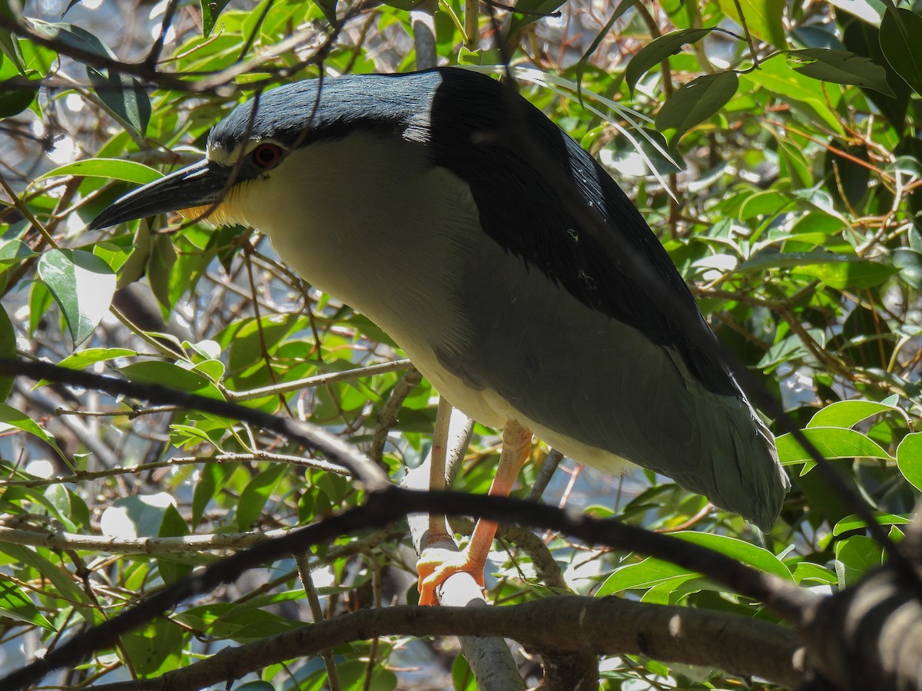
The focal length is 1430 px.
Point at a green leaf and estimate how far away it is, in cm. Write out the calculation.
Position in the image: (107, 170)
Endpoints: (36, 178), (162, 176)
Size in pixels = √((162 − 36)² + (178 − 176)²) = 126 px
Physical size ≈ 6.9 cm
Depth = focal length × physical size ÷ size in pixels = 1430 × 6.9 ÷ 126 = 78.3 cm
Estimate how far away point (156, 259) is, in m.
0.872
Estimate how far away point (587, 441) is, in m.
0.822
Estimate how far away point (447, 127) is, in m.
0.791
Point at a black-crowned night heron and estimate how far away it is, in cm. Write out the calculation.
Position in the image: (479, 272)
Endpoints: (241, 107), (784, 494)
Size in pixels = √((784 − 241)² + (494 − 107)²) = 667 px
Physical size ≈ 37.2 cm
Depth = focal length × physical size ÷ size in pixels = 1430 × 37.2 ÷ 667 = 79.8 cm
